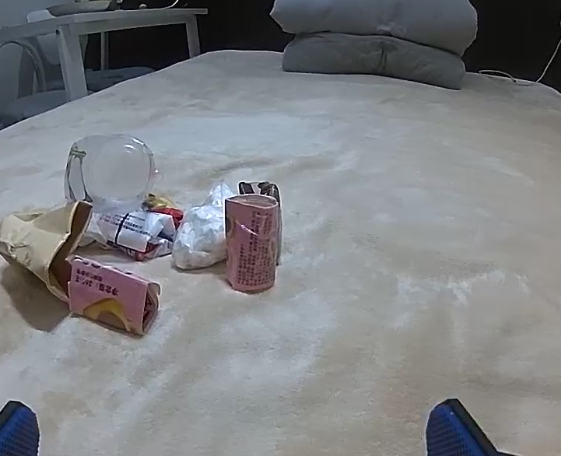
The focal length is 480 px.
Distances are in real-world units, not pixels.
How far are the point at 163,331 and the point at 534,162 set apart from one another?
654 millimetres

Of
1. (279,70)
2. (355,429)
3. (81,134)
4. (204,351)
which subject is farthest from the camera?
(279,70)

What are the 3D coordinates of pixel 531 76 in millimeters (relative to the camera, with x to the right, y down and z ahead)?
(1085, -664, 1778)

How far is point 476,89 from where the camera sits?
1414mm

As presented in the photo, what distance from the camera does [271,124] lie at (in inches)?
32.06

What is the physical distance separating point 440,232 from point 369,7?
4.119ft

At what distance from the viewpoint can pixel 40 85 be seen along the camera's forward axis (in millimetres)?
1745

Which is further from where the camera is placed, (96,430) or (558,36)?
(558,36)

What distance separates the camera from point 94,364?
0.931ft

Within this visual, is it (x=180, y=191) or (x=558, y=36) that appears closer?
(x=180, y=191)

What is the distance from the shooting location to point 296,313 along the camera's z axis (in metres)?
0.325

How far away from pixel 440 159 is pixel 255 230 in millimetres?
422

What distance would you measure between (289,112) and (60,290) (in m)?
0.686

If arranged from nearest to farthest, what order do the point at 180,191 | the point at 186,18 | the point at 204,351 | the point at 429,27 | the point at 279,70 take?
1. the point at 204,351
2. the point at 180,191
3. the point at 429,27
4. the point at 279,70
5. the point at 186,18

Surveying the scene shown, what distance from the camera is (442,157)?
67.1 cm

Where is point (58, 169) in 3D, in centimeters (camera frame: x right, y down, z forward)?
(-29.1, -8.3, 58.3)

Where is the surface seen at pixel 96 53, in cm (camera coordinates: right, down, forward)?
(-89.3, -89.5, 215.5)

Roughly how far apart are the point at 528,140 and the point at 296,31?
0.982 meters

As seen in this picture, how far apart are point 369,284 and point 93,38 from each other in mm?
2252

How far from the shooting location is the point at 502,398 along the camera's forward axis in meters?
0.258

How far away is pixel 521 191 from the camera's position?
1.841ft

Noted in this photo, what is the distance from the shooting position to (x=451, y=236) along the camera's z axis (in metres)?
0.437

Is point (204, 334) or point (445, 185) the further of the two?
point (445, 185)
